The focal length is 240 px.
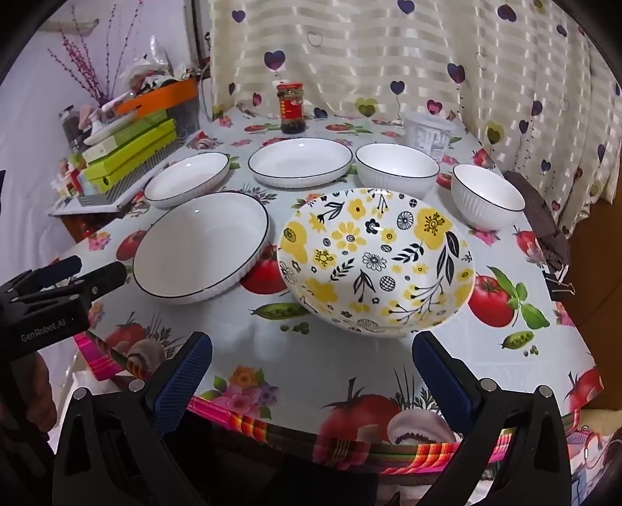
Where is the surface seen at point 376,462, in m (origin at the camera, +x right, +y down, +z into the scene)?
(0.049, 0.148, 0.127)

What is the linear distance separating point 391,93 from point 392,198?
1.720ft

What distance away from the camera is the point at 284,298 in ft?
0.742

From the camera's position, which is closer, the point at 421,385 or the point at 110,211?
the point at 421,385

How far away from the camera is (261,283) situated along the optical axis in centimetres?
23.9

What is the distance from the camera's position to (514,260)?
0.773 feet

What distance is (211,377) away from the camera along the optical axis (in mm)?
172

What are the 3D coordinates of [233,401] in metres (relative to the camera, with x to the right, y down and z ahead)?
(-0.060, 0.107, 0.157)

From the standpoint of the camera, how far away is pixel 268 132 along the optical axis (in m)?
0.575

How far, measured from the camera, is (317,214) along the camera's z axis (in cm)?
24.6

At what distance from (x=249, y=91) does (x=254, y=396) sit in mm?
810

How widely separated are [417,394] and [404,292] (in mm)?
96

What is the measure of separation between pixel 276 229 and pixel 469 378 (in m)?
0.263

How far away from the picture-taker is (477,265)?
0.774ft

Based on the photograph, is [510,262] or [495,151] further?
[495,151]

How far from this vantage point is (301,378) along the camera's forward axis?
0.568ft

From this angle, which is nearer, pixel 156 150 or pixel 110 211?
pixel 110 211

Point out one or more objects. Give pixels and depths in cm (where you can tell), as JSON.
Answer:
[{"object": "clear plastic tub", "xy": [428, 134]}, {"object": "sauce jar", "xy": [292, 107], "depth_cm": 49.2}, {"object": "yellow flowered bowl", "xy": [375, 261], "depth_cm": 23.8}, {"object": "dark cloth", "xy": [540, 218]}]
